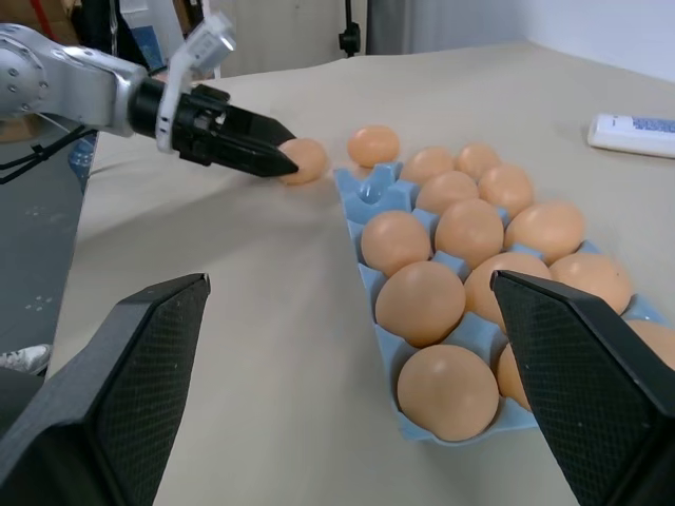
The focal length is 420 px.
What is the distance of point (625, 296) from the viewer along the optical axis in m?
0.199

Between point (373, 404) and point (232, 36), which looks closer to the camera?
point (373, 404)

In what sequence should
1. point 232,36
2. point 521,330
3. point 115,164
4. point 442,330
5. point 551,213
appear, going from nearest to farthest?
point 521,330, point 442,330, point 551,213, point 232,36, point 115,164

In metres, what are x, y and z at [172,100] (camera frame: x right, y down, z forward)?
(-0.119, -0.115, 0.313)

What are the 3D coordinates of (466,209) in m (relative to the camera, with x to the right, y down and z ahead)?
(0.082, -0.026, 0.248)

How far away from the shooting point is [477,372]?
0.167 metres

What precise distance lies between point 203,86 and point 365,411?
29.2 centimetres

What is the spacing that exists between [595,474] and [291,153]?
33.4 cm

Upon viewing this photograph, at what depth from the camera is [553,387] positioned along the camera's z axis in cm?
7.8

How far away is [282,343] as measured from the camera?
0.237 m

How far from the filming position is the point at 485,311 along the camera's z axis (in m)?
0.203

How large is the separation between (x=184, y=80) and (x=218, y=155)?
2.38 inches

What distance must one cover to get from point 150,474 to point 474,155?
1.024 ft

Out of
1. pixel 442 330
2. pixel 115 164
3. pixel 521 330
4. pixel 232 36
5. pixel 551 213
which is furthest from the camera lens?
pixel 115 164

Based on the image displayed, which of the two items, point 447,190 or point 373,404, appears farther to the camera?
point 447,190

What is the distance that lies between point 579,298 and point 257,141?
30.9cm

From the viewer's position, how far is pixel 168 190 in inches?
15.28

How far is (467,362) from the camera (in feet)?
0.560

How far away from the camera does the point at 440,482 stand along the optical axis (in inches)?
6.83

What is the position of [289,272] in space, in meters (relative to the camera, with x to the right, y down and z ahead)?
(-0.028, 0.014, 0.286)

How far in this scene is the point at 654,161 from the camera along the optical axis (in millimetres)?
396

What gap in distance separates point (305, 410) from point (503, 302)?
0.133 meters

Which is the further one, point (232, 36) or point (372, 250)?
point (232, 36)
